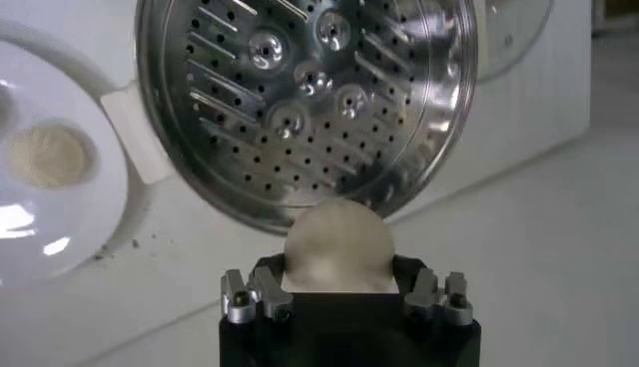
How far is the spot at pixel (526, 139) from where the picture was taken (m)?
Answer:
Roughly 0.631 meters from the viewpoint.
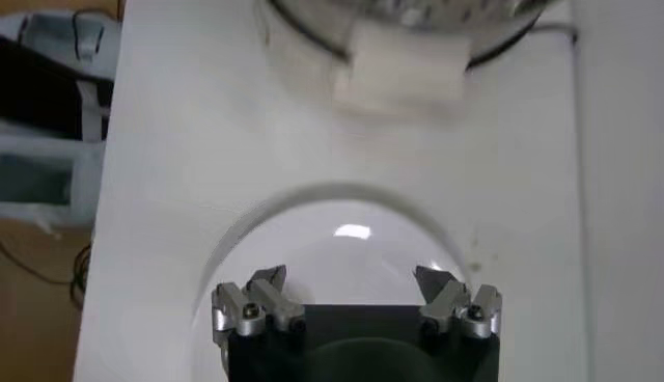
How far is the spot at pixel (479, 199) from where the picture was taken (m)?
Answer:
Roughly 0.437 meters from the viewpoint.
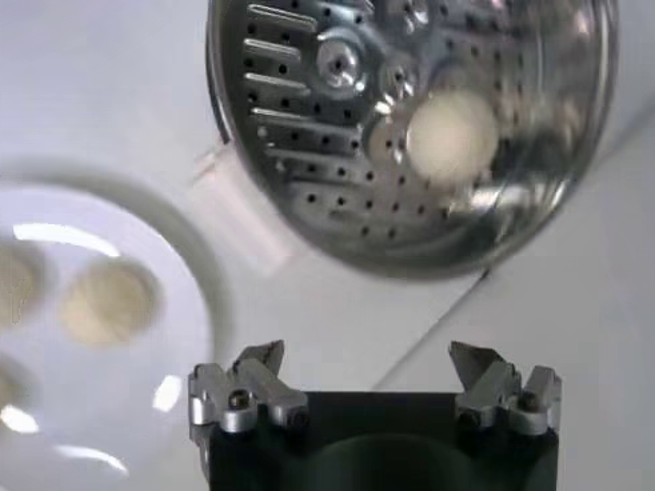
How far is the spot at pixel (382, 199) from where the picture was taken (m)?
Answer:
Roughly 0.370 meters from the viewpoint.
